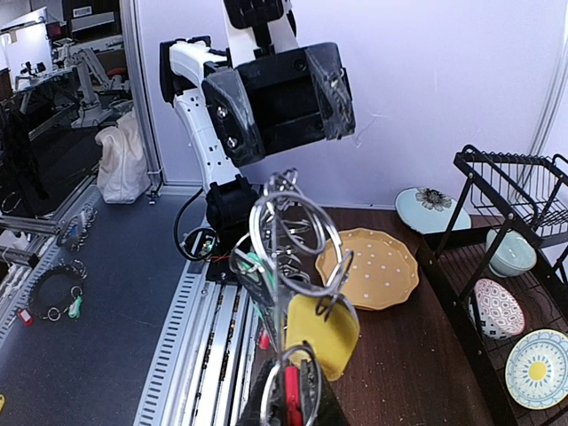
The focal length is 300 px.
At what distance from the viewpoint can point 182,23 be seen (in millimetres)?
520

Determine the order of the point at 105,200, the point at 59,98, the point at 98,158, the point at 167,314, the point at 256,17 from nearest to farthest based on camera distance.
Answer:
the point at 256,17
the point at 167,314
the point at 105,200
the point at 98,158
the point at 59,98

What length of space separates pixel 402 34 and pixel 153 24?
52.5cm

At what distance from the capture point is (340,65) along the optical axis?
0.513 ft

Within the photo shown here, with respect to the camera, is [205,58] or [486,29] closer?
[205,58]

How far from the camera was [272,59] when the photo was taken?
0.588 ft

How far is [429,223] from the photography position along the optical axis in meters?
0.655

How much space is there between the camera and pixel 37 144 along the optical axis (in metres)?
2.684

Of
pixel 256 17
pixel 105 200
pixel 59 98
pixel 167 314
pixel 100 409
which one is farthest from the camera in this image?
pixel 59 98

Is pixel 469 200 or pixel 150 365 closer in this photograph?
pixel 150 365

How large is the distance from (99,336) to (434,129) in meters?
0.811

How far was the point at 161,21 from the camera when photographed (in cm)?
51.5

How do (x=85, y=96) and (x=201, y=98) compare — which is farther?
(x=85, y=96)

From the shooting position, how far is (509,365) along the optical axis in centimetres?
32.9

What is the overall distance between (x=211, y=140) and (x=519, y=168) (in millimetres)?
799

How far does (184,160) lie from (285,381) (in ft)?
2.357

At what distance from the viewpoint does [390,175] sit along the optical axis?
720 mm

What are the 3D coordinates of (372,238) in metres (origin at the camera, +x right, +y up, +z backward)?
(0.173, -0.057, -0.603)

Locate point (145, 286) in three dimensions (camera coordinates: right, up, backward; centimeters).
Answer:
(-26.2, -14.0, -50.4)

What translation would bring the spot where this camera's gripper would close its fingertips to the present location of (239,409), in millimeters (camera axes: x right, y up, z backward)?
(-69, -219, -258)

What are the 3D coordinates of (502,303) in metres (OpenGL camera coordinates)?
(0.379, -0.165, -0.422)

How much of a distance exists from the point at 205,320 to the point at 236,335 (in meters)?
0.059

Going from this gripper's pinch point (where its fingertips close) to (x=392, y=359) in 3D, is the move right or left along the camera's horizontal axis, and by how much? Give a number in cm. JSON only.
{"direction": "right", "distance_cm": 16.0}

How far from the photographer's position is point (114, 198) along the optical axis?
649mm

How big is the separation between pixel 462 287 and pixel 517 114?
473mm

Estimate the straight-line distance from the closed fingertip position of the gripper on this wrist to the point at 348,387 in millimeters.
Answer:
357

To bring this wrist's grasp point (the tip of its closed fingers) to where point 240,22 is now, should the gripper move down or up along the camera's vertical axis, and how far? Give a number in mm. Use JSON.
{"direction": "up", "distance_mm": 180}
